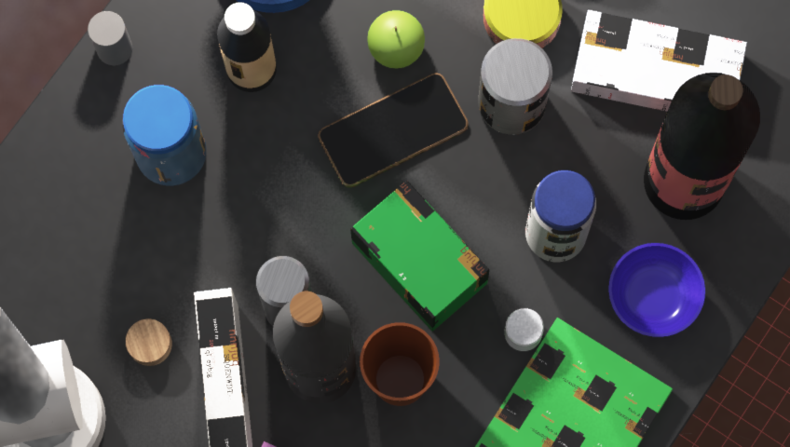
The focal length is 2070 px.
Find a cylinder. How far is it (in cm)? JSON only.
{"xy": [110, 37], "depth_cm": 221.2}
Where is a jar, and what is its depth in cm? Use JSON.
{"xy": [164, 135], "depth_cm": 211.8}
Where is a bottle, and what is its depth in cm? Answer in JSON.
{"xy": [315, 347], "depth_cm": 196.6}
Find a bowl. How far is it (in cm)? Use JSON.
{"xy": [657, 290], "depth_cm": 220.0}
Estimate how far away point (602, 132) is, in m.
2.249
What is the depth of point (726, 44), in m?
2.234
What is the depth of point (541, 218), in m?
2.085
